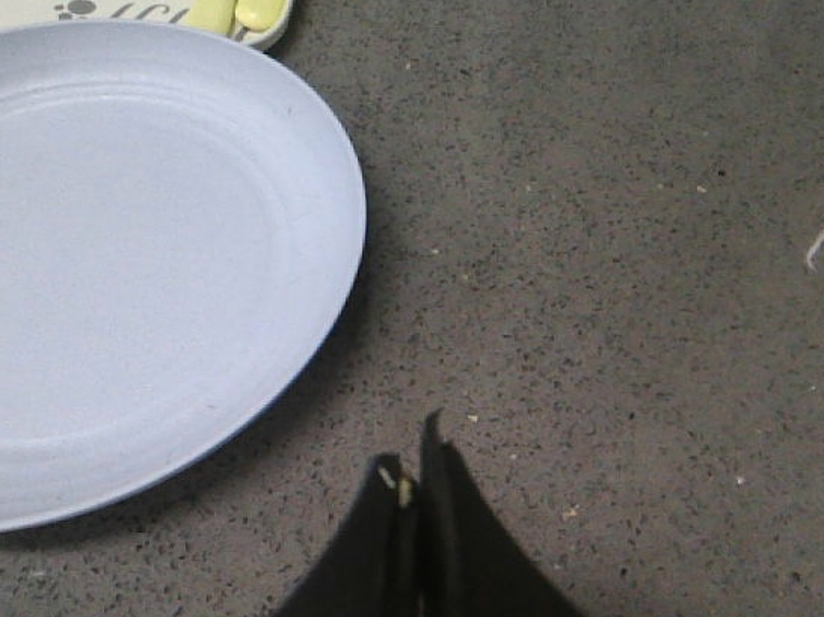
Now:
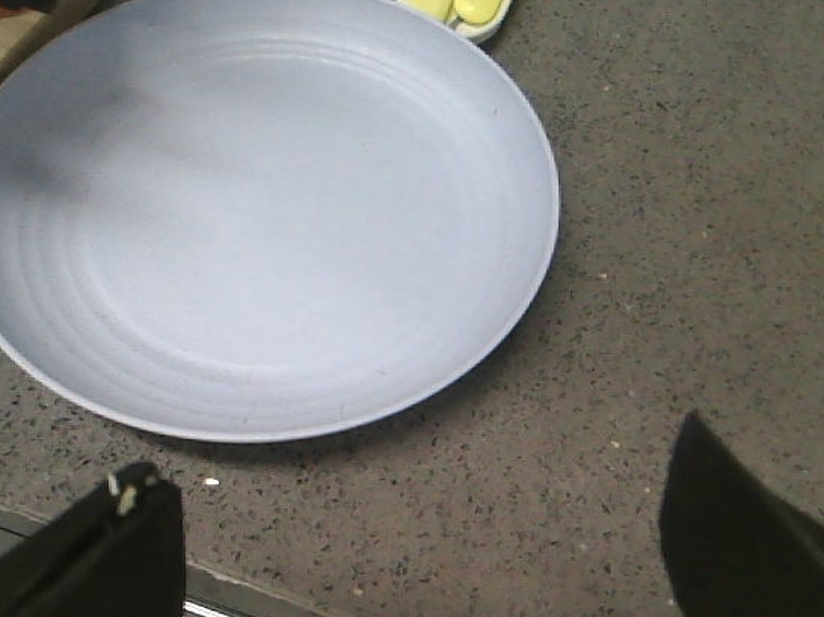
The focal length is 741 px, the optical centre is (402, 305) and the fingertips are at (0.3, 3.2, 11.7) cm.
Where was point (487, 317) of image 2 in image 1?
[314, 322]
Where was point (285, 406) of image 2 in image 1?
[107, 469]
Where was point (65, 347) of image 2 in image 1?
out of view
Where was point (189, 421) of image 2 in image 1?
out of view
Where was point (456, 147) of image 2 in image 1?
[260, 156]
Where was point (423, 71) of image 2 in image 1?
[211, 87]
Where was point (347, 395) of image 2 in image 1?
[176, 441]
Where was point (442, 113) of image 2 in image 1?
[240, 126]
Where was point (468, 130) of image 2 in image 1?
[268, 136]
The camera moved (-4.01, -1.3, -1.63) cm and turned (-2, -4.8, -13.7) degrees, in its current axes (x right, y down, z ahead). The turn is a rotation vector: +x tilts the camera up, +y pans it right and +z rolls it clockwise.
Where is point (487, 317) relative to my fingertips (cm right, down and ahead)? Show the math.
Same point in image 1: (314, 322)
Lens distortion: small
Without the rotation = (314, 322) rotated by (2, 4.8, 13.7) degrees = (377, 283)
Shift in x = 377 - 487 = -110 px
Pixels from centre = 377 - 402 = -25 px
Depth = (focal length · move right - pixels from centre · move ahead) / shift = (741 · (-4.01) - (-25) · (-1.63)) / (-110) = (-2971.41 - 40.75) / (-110) = -3012.16 / (-110) = 27.4 cm
Right of the camera = (x - centre x) · depth / focal length = (487 - 402) · 27.4 / 741 = 3.1 cm
Down from the camera = (y - centre y) · depth / focal length = (317 - 305) · 27.4 / 741 = 0.4 cm
From the fingertips = (right, down, depth) - fingertips = (3.1, 0.4, 27.4) - (0.3, 3.2, 11.7) = (2.8, -2.8, 15.7) cm
Between the fingers? no
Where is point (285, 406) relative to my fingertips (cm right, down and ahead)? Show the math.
Same point in image 1: (107, 469)
Lens distortion: small
Without the rotation = (107, 469) rotated by (2, 4.8, 13.7) degrees = (152, 373)
Shift in x = 152 - 285 = -133 px
Pixels from centre = 152 - 402 = -250 px
Depth = (focal length · move right - pixels from centre · move ahead) / shift = (741 · (-4.01) - (-250) · (-1.63)) / (-133) = (-2971.41 - 407.5) / (-133) = -3378.91 / (-133) = 25.4 cm
Right of the camera = (x - centre x) · depth / focal length = (285 - 402) · 25.4 / 741 = -4.0 cm
Down from the camera = (y - centre y) · depth / focal length = (406 - 305) · 25.4 / 741 = 3.5 cm
From the fingertips = (right, down, depth) - fingertips = (-4.0, 3.5, 25.4) - (0.3, 3.2, 11.7) = (-4.3, 0.3, 13.7) cm
Between the fingers? no
